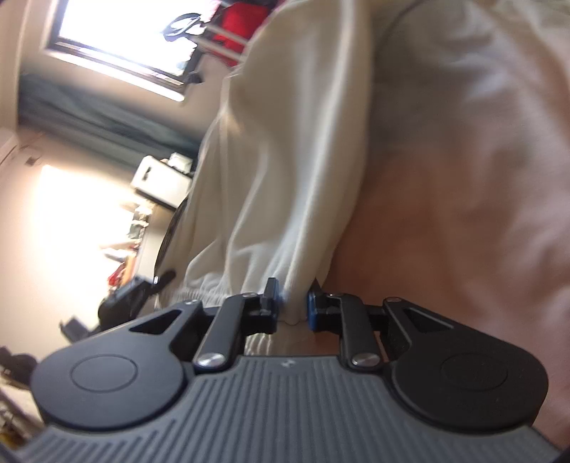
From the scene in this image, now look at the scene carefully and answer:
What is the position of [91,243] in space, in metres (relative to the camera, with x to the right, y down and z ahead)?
(-1.483, 0.134, 1.554)

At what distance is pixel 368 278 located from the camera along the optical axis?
175 mm

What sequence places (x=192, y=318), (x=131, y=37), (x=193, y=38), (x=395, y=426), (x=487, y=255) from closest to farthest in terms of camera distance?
(x=395, y=426), (x=192, y=318), (x=487, y=255), (x=193, y=38), (x=131, y=37)

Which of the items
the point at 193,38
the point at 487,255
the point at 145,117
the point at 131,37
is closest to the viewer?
the point at 487,255

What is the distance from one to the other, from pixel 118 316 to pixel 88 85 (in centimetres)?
218.9

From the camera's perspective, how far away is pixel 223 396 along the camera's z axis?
0.05 meters

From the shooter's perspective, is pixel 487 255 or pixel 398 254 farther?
pixel 398 254

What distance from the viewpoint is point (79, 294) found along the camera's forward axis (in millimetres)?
1334

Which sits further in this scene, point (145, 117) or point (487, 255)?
point (145, 117)

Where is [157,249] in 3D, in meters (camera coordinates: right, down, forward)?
(-0.786, 0.143, 1.413)

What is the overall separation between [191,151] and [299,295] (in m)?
2.17

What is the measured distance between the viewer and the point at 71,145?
66.44 inches

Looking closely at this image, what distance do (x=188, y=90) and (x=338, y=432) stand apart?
211.2cm

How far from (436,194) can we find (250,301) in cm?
12.6

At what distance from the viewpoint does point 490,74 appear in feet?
0.38

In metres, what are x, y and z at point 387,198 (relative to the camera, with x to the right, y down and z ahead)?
(0.068, -0.019, 0.179)

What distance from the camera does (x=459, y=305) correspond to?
115mm

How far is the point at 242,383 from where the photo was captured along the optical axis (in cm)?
5.0

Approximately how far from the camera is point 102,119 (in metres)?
1.63

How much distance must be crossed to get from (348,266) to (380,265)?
2.8 cm

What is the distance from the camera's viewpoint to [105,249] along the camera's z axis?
5.094 feet

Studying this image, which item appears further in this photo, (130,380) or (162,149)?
(162,149)

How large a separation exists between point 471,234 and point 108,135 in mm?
2386
